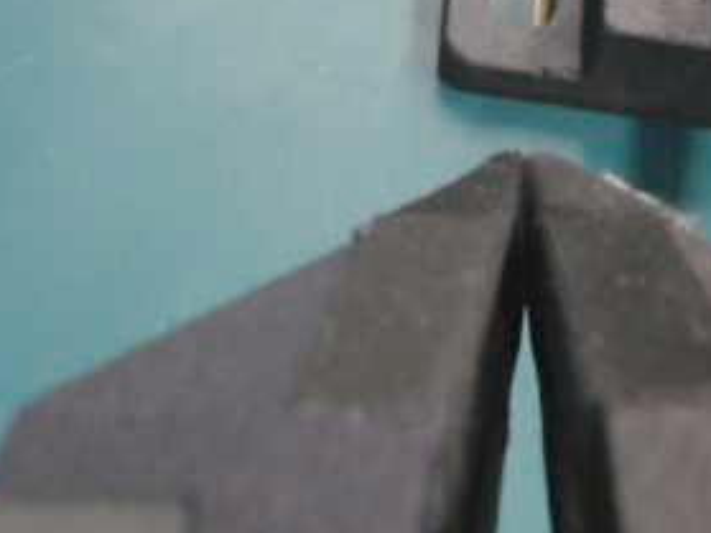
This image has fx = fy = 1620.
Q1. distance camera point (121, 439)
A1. Approximately 3.4 inches.

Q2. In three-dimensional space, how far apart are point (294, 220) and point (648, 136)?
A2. Approximately 3.4 inches.

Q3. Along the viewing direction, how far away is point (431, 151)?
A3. Approximately 14.2 inches.

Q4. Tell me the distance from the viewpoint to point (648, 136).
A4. Approximately 14.5 inches.

